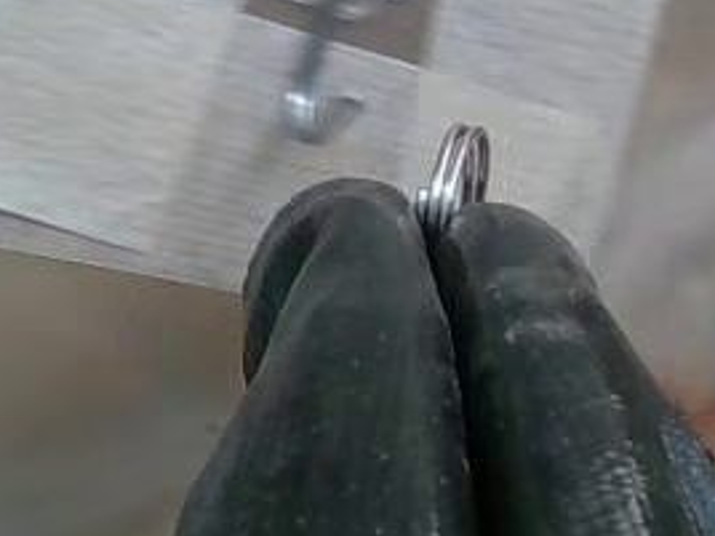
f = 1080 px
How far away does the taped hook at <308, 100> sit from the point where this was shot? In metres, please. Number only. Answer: 0.13
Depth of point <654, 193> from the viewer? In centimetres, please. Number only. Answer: 16
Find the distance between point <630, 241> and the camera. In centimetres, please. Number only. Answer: 16
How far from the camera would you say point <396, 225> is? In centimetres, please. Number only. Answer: 9
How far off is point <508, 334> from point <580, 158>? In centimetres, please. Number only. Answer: 9
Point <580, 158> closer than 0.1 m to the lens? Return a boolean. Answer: false
